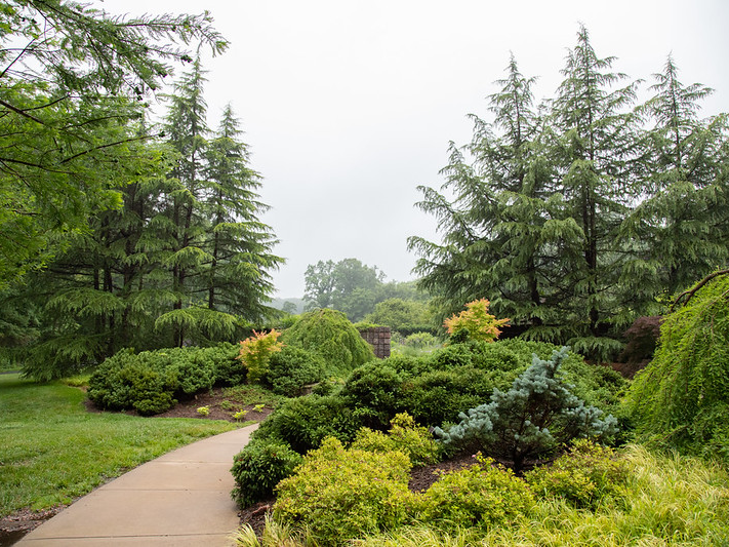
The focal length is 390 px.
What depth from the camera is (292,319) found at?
1399 cm

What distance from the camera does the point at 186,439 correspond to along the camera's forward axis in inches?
219

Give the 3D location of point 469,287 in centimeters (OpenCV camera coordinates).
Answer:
(312, 43, 1177)

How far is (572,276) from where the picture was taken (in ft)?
35.1

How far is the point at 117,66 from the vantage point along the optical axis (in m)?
2.85

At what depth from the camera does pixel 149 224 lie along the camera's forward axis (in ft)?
39.2

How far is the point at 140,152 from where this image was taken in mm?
2880

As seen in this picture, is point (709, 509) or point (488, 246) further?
point (488, 246)

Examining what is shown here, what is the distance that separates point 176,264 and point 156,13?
1044 cm

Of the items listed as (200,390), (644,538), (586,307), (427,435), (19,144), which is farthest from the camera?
(586,307)

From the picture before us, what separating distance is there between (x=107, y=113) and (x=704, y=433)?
198 inches

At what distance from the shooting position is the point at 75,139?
2.60 meters

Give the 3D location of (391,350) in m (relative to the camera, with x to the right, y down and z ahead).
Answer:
(1.04, 3.01, 15.43)

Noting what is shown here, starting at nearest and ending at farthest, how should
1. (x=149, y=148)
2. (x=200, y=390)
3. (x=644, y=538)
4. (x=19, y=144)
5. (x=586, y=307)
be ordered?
1. (x=644, y=538)
2. (x=19, y=144)
3. (x=149, y=148)
4. (x=200, y=390)
5. (x=586, y=307)

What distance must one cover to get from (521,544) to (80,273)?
13.4 metres

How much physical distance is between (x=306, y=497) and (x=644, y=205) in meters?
10.5

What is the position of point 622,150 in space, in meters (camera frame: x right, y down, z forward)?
(7.28, -3.47, 11.15)

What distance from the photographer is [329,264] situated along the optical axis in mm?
67158

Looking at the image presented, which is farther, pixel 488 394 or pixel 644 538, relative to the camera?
pixel 488 394

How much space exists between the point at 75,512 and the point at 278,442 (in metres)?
1.66

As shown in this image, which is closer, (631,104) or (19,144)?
(19,144)

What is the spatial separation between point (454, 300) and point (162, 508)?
9888mm

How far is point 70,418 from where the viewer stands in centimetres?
681
